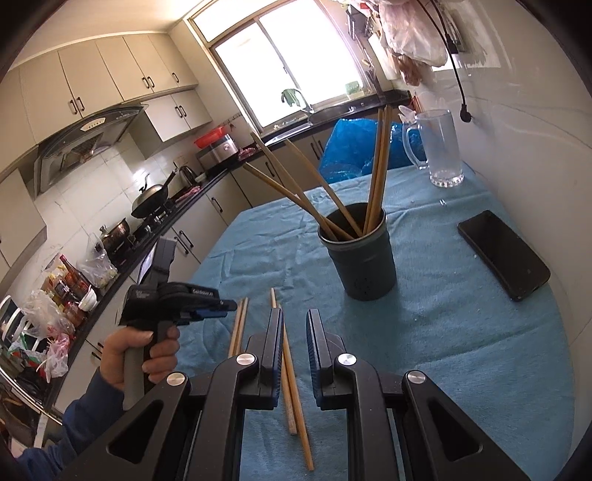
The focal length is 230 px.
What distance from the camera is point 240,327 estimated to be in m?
0.34

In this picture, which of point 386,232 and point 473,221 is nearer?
point 386,232

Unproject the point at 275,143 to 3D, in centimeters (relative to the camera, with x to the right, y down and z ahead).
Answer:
(-11.5, -79.5, 146.8)

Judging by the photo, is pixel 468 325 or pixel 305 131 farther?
pixel 305 131

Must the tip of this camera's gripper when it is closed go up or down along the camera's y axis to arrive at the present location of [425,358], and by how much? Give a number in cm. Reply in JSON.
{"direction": "down", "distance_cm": 6.7}

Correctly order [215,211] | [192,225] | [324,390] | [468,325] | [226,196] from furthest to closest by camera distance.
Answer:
[226,196] > [215,211] > [192,225] > [468,325] > [324,390]

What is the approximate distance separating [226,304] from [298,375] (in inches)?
6.16

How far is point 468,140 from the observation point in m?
0.49

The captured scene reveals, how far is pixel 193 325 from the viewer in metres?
0.40

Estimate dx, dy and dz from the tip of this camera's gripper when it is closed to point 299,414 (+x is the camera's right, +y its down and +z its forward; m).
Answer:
(0.007, 0.126, 0.063)

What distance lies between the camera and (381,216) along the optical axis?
0.792 ft

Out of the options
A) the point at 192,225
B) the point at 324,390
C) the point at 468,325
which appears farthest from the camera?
the point at 192,225

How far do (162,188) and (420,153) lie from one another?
1427 mm

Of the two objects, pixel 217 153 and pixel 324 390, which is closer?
pixel 324 390

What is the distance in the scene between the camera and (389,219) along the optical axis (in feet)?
1.23

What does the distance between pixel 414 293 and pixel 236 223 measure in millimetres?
576

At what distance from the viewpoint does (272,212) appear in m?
0.64

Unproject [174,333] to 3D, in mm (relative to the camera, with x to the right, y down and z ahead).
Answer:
(-142, 94, 239)

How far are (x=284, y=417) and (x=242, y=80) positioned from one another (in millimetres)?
2432

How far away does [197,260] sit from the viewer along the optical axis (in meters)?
1.30

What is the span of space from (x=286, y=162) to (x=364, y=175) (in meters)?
1.05

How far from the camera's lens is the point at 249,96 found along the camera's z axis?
5.873 ft

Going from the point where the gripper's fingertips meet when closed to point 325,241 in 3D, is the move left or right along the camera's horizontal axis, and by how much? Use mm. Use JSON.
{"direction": "right", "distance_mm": 35}

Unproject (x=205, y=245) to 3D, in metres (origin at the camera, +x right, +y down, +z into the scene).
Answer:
(-0.550, -0.069, 1.371)

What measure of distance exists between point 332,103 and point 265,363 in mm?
2139

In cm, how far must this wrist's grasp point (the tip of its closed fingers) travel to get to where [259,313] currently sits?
23.1

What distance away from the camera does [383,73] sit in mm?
1204
